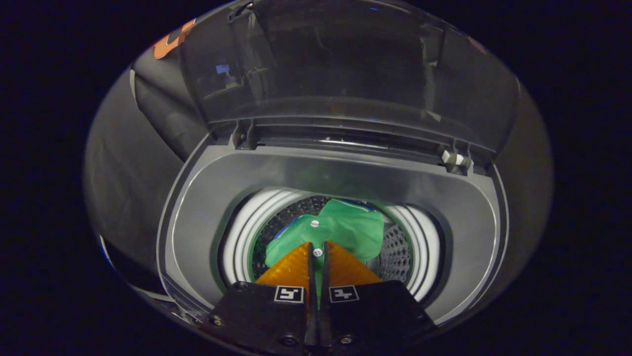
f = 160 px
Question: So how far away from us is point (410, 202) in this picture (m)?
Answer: 0.168 meters

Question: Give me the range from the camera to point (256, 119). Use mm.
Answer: 149 millimeters

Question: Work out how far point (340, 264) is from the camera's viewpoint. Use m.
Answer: 0.099 meters

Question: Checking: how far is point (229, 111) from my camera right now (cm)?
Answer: 14.0 centimeters

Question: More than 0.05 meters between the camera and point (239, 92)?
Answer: yes

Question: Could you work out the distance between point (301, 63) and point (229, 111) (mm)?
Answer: 100 millimeters

